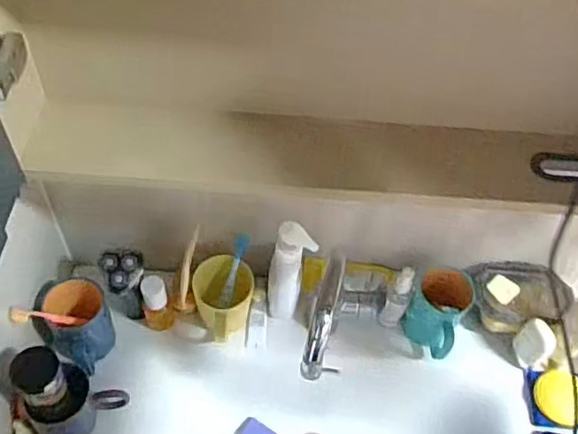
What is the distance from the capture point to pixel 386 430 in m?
0.940

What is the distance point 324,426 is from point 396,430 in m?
0.116

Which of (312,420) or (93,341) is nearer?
(93,341)

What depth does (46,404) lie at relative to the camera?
2.251 ft

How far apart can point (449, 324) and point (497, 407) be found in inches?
6.67

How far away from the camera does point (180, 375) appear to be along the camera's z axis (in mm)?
901

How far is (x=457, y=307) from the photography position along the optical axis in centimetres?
83.3

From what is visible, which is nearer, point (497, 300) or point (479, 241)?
point (497, 300)

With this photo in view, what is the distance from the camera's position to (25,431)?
739 millimetres

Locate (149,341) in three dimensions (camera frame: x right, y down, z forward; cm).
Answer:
(-20.9, 18.6, 88.1)

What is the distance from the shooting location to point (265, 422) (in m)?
0.946

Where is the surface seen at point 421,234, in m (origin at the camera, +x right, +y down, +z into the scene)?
(0.224, 0.029, 0.997)

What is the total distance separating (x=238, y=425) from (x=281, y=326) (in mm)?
169

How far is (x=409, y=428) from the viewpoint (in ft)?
3.052

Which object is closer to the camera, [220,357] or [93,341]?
[93,341]

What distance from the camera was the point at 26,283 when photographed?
78.3cm

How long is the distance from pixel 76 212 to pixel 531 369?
771 millimetres

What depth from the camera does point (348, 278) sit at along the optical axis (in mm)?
950

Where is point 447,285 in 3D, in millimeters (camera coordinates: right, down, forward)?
(224, 97, 836)

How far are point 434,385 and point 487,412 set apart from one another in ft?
0.290

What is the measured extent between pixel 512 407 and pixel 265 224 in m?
0.452
